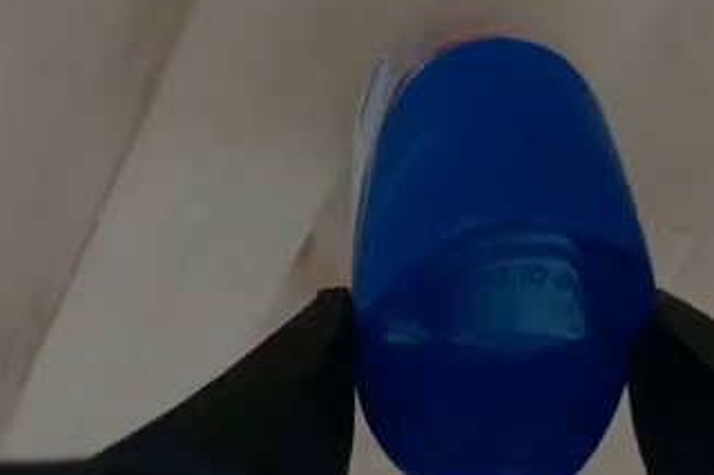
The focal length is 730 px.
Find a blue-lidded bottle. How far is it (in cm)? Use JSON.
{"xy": [500, 248], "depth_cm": 8.9}
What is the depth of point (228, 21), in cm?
16.2
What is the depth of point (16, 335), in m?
0.183
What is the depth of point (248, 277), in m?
0.185
